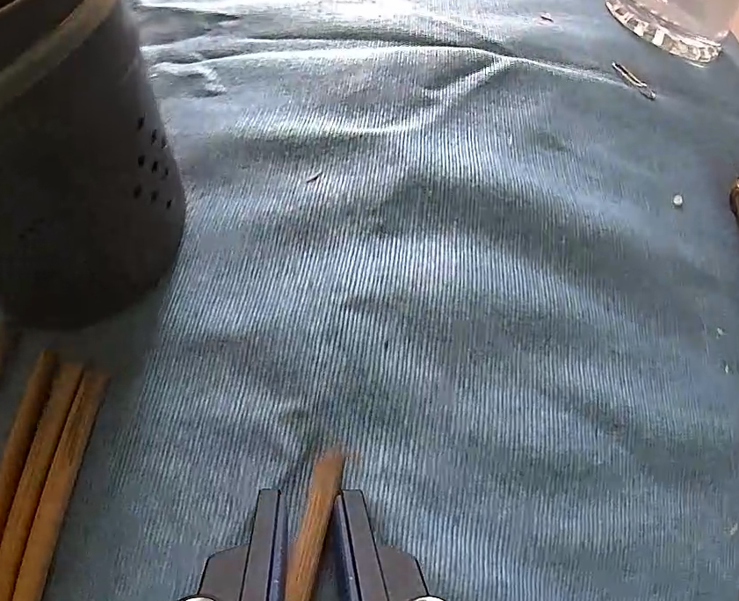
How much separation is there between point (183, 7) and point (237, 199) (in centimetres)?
15.2

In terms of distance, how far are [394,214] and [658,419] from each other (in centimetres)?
10.4

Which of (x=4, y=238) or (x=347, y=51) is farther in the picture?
(x=347, y=51)

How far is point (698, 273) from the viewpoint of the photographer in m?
0.172

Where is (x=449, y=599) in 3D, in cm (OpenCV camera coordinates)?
(2.1, 7.1, 11.5)

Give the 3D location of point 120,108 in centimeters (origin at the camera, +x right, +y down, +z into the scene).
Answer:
(-5.6, -4.6, 11.0)

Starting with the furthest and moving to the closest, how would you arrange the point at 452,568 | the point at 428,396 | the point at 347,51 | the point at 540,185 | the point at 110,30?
the point at 347,51, the point at 540,185, the point at 428,396, the point at 452,568, the point at 110,30

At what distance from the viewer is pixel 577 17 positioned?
0.867ft

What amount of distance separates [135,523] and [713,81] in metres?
0.348

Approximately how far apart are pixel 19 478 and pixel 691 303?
0.220m

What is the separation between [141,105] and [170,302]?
0.060m

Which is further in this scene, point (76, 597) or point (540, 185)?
point (540, 185)

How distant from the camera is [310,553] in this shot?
0.118m

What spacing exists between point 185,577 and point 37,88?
0.378 ft

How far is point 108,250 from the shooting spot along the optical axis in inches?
5.19

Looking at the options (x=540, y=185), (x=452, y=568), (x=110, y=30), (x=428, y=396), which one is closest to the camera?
(x=110, y=30)

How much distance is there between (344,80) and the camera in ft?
0.689

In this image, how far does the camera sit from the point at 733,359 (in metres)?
0.155

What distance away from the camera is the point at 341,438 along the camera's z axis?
0.135m

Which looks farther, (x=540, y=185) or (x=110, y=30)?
(x=540, y=185)

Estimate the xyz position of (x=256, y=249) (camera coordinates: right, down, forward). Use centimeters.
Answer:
(-3.5, -1.6, 16.5)

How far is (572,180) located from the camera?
188 millimetres

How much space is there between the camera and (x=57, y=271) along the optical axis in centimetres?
12.6
